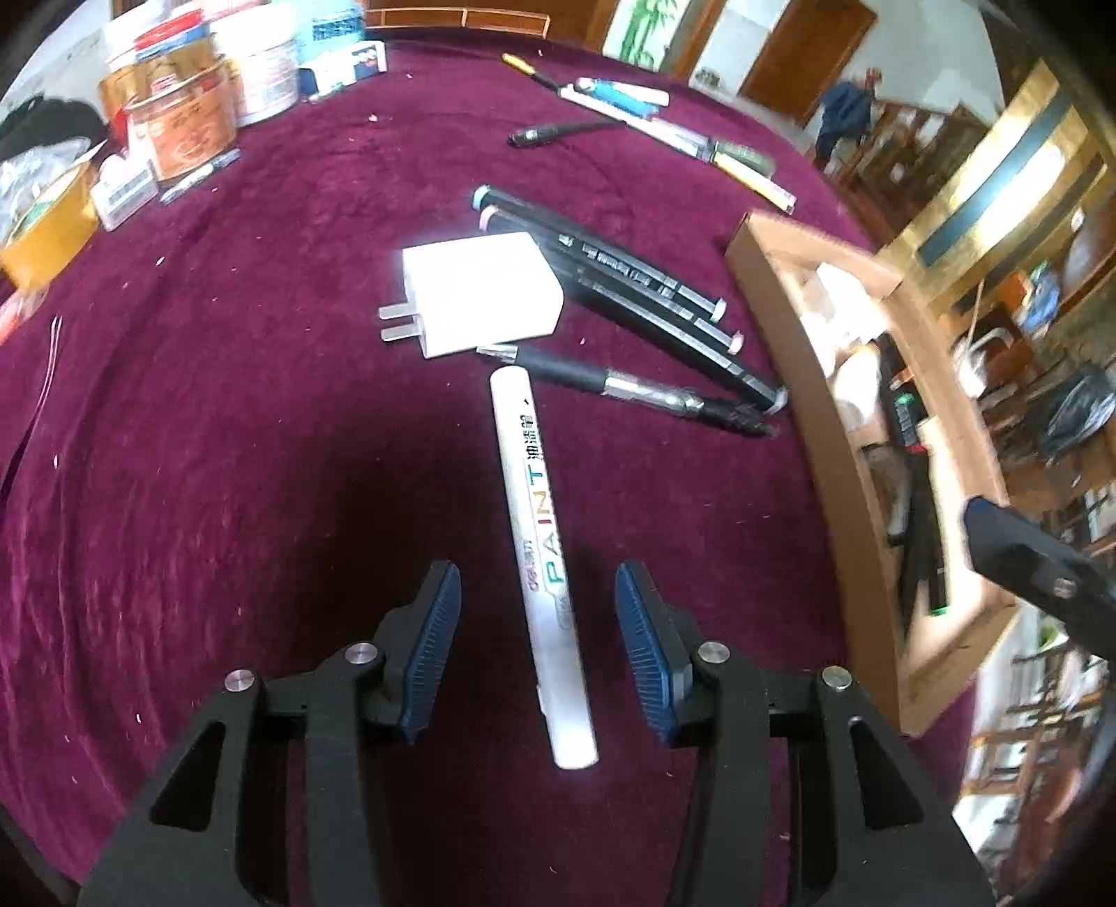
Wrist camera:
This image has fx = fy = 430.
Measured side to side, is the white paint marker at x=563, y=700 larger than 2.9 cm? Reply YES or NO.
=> NO
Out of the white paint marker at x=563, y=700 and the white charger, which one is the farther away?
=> white charger
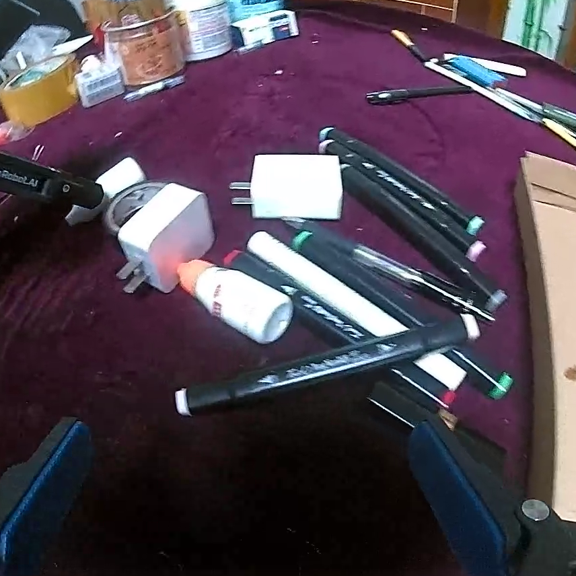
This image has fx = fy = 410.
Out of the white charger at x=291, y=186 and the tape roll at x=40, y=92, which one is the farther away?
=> tape roll
